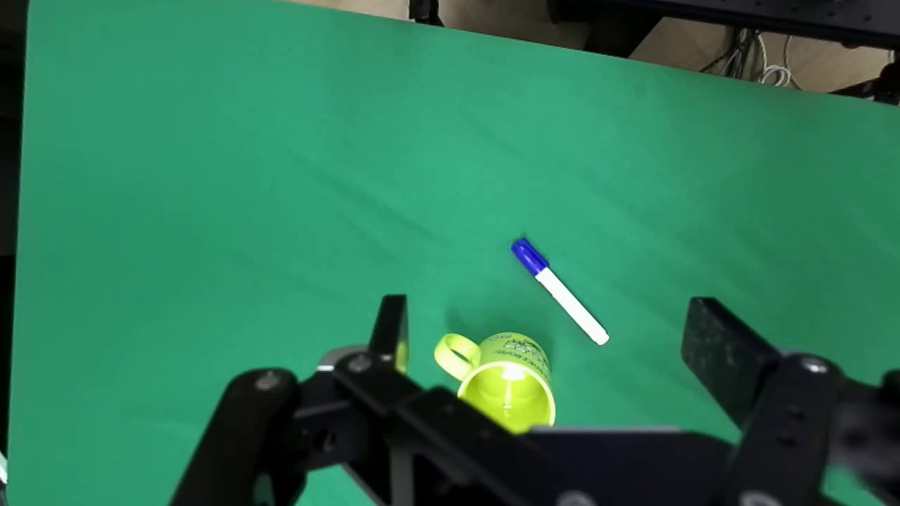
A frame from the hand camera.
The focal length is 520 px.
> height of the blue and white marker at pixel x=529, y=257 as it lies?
0.019 m.
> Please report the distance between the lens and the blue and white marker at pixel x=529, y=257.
0.501 m.
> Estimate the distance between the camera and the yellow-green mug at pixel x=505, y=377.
0.534 m.
